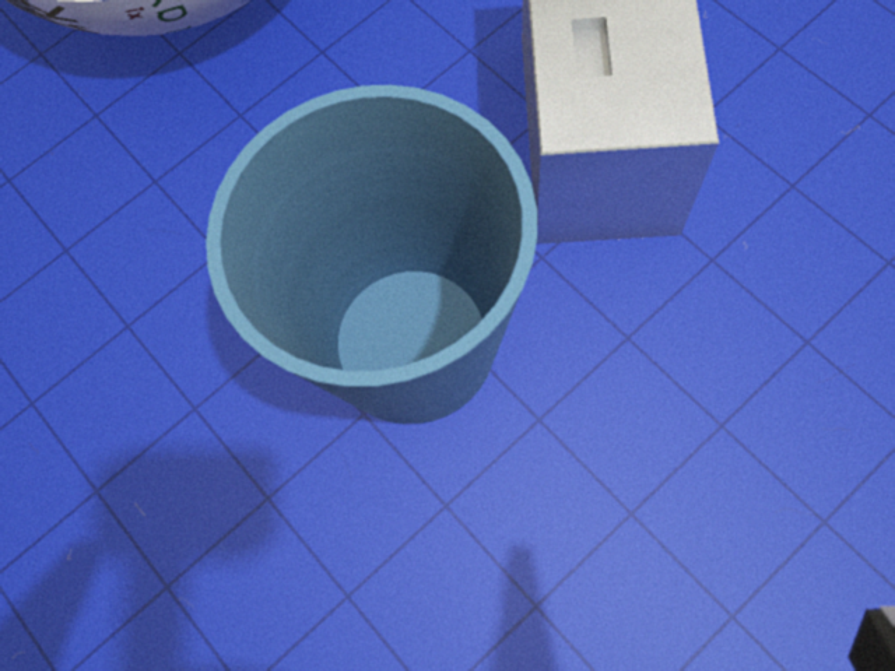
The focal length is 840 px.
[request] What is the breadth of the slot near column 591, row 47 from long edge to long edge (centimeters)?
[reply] Roughly 1 cm.
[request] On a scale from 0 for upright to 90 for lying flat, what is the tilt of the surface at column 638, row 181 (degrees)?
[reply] Roughly 0 deg.
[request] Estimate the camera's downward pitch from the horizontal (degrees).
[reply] Roughly 70 deg.
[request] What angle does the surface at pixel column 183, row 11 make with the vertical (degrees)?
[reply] Roughly 18 deg.
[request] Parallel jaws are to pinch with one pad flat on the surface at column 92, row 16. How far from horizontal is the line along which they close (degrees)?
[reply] Roughly 10 deg.
